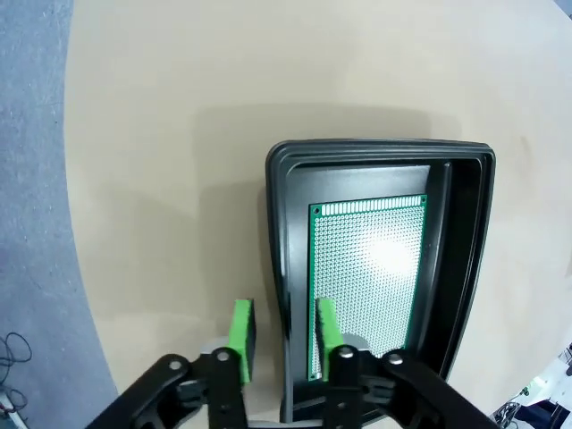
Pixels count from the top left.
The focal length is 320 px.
**Question:** Give me the difference in range between the spot at pixel (47, 197) and the spot at pixel (333, 28), the first being farther. Use a full sentence.
**Answer:** The spot at pixel (47, 197) sits deeper in the scene than the spot at pixel (333, 28), by 699 mm.

**Question:** Depth-wise, which is further back, the BCB at pixel (372, 267) or the spot at pixel (105, 399)? Use a full sentence.
**Answer:** Between the BCB at pixel (372, 267) and the spot at pixel (105, 399), the object deeper in the scene is the spot at pixel (105, 399).

**Question:** Find the real distance, not the image one, between the spot at pixel (457, 133) and the BCB at pixel (372, 267). Use a full sentence.
**Answer:** The vector from the spot at pixel (457, 133) to the BCB at pixel (372, 267) has a length of 111 mm.

**Question:** i need the depth for the spot at pixel (379, 386)
Use a full sentence.
**Answer:** From the lens, the spot at pixel (379, 386) is about 97 mm away.

**Question:** How much distance separates the camera from the spot at pixel (73, 180)? Use a full sentence.
**Answer:** The distance between the camera and the spot at pixel (73, 180) comes out to 124 mm.

**Question:** What depth does the camera see the spot at pixel (457, 133) at? Use a full sentence.
**Answer:** The estimated depth of the spot at pixel (457, 133) from the camera is 191 mm.

